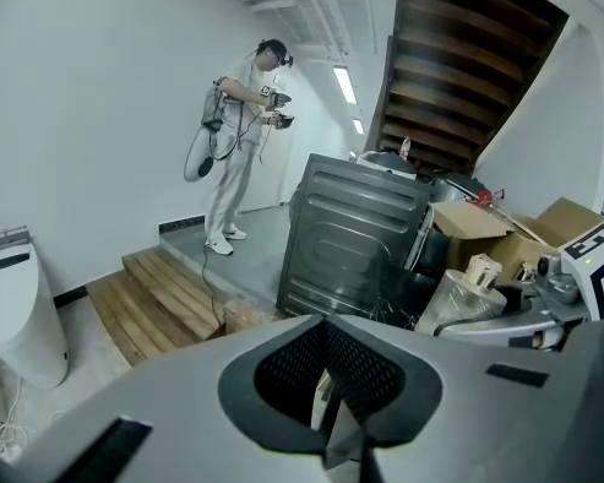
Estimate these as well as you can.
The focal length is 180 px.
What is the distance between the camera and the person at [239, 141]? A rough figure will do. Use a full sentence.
The camera is separated from the person at [239, 141] by 1.2 m.
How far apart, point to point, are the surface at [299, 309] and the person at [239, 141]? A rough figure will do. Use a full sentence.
Measured in 3D, the distance from the surface at [299, 309] to the person at [239, 141] is 1.2 m.
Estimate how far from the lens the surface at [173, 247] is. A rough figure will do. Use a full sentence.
As far as I can tell, the surface at [173, 247] is 1.4 m from the camera.
